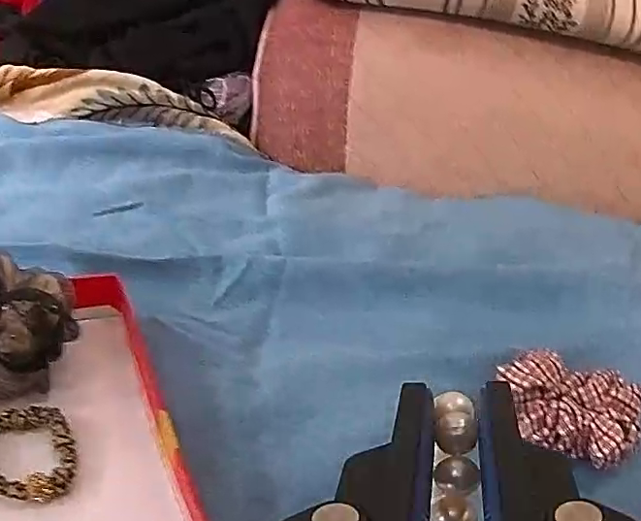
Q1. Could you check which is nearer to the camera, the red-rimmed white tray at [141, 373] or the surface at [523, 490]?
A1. The surface at [523, 490].

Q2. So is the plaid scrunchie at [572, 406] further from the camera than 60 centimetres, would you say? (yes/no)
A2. No.

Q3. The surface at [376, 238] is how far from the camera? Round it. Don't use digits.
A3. Forty-seven centimetres.

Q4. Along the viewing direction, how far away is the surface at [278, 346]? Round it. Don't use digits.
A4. Thirty-five centimetres.

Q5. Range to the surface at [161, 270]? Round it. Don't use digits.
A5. Forty centimetres.

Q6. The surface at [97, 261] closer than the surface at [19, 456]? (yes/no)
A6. No.

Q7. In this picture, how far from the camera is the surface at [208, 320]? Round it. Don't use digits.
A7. Thirty-seven centimetres.

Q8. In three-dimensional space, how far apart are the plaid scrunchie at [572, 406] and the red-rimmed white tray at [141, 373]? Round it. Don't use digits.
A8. Twenty-two centimetres.

